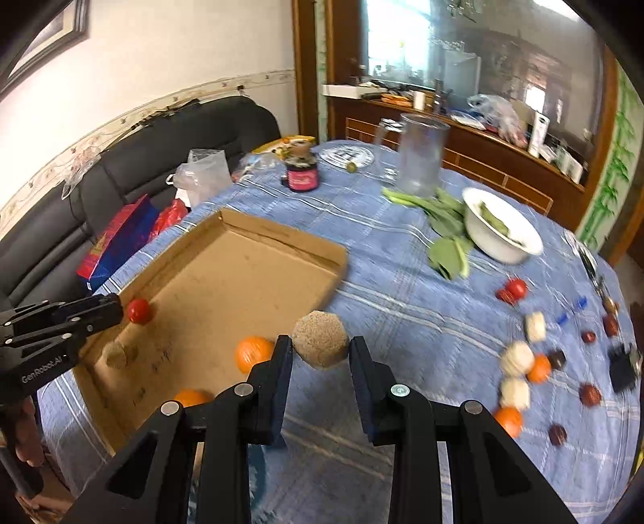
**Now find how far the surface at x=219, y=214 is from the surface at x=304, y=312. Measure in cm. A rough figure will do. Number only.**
20

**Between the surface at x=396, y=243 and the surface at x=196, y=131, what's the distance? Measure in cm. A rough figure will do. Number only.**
110

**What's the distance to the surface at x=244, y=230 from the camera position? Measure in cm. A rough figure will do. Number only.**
33

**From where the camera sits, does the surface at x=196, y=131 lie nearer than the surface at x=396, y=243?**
no

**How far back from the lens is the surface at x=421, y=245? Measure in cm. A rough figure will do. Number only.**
31

